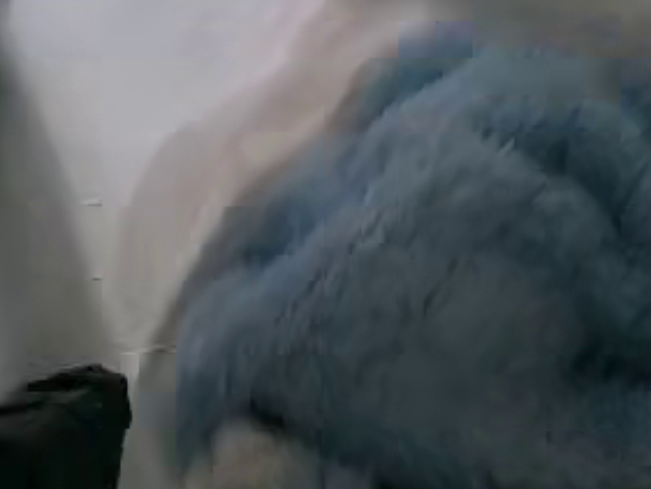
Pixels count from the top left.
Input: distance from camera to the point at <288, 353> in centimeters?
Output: 9.5 cm.
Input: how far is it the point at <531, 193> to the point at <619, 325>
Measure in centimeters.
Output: 1.7 cm.
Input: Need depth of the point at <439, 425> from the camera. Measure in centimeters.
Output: 9.5 cm.
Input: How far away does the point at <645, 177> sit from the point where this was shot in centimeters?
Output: 9.8 cm.
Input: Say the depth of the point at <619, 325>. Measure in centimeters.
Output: 9.4 cm.
